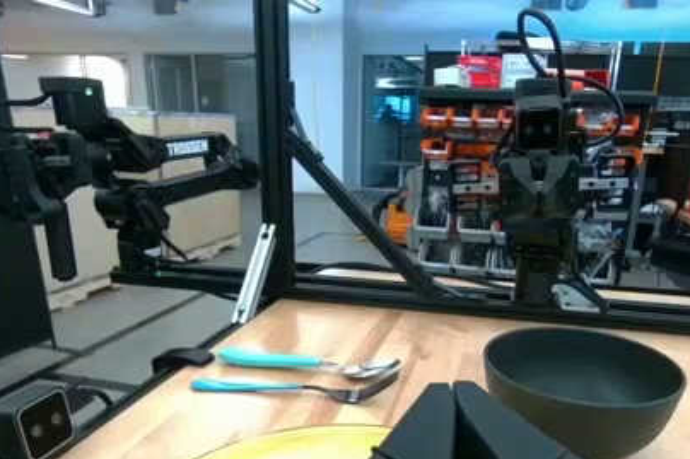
- fingertip-to-metal fork at (352, 395) lateral offset (centimeters): left 5.2
- the metal fork at (352, 395) approach depth from the gripper tips (centimeters): 36.2
